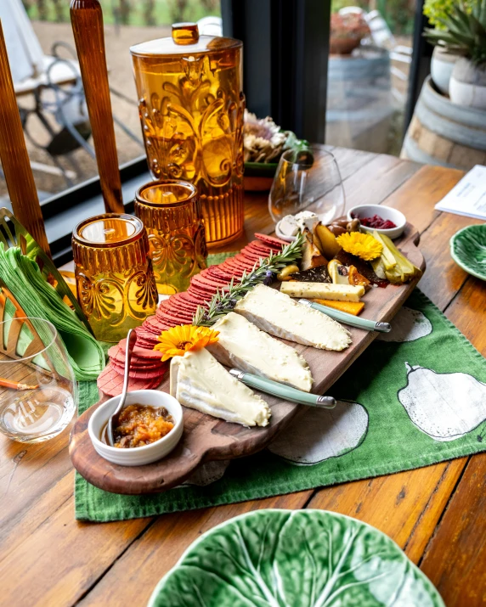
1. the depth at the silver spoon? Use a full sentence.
In camera coordinates, the silver spoon has a depth of 0.690 metres.
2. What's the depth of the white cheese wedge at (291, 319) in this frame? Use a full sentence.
The z-distance from the camera to the white cheese wedge at (291, 319) is 0.778 metres.
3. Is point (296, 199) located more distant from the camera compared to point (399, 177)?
no
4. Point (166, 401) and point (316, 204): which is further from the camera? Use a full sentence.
Ranking point (166, 401) and point (316, 204) by depth, the farther comes out as point (316, 204).
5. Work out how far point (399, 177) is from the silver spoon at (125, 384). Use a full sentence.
As the crow flies, point (399, 177) to the silver spoon at (125, 384) is 0.601 metres.
